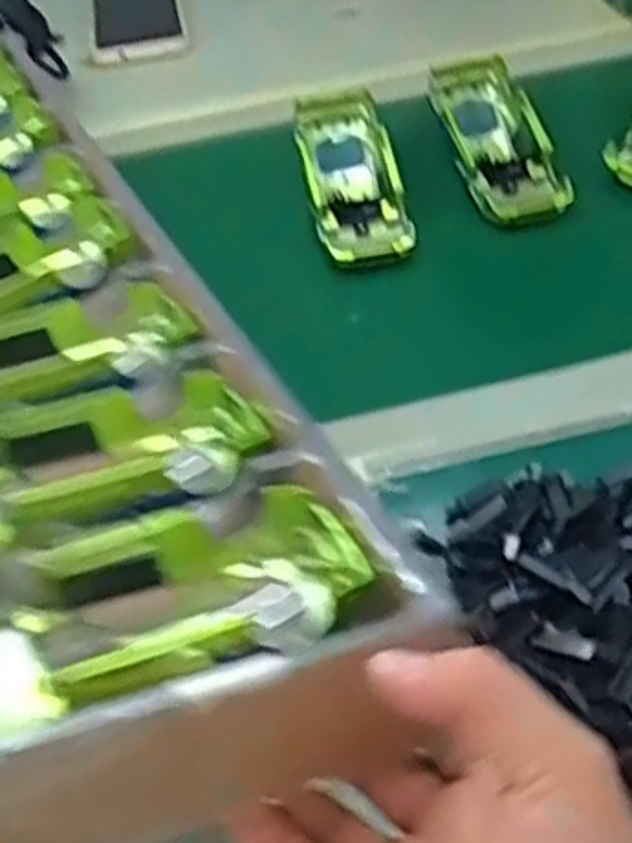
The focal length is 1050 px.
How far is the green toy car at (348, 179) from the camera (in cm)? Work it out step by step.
Opposite edges: (335, 94), (373, 264)
Physical size ≈ 10.5 cm
Size in pixels = √((373 - 335)² + (264 - 94)²) = 174 px
Distance from the camera = focal length × physical size / size in pixels = 1050 × 10.5 / 174 = 63.4 cm
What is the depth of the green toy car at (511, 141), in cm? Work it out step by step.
Opposite edges: (460, 62), (536, 221)
Physical size ≈ 11.0 cm
Size in pixels = √((536 - 460)² + (221 - 62)²) = 176 px
Distance from the camera = focal length × physical size / size in pixels = 1050 × 11.0 / 176 = 65.6 cm
